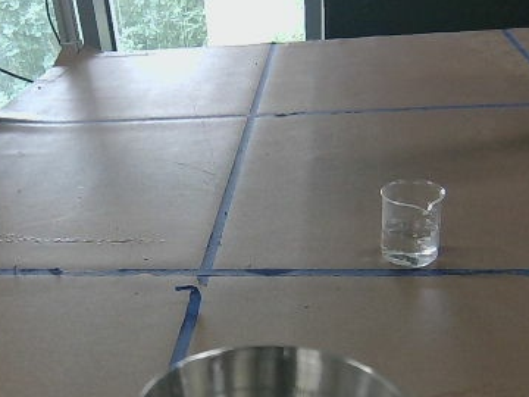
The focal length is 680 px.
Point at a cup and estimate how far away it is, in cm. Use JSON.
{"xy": [413, 234], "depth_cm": 55.6}
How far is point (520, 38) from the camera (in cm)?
112.5
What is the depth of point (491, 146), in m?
0.761
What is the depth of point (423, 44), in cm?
114.9
